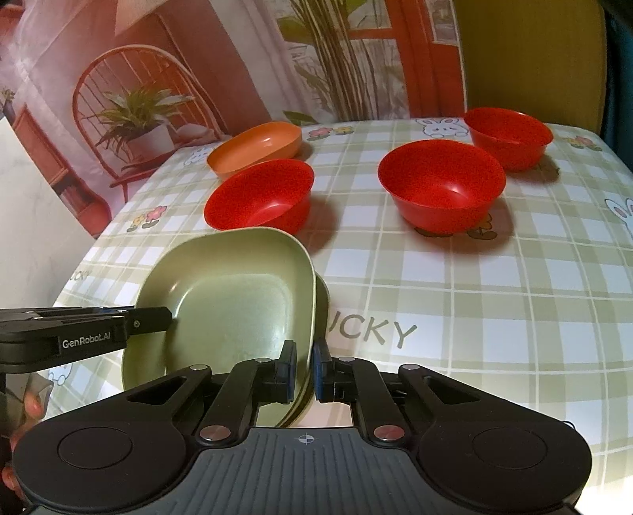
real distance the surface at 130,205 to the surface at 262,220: 36.5 centimeters.
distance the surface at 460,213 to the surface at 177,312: 23.3 centimeters.
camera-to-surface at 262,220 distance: 33.6 centimeters.
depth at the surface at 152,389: 7.2 centimeters.
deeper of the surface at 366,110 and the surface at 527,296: The surface at 366,110.
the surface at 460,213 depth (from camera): 20.2 centimeters.
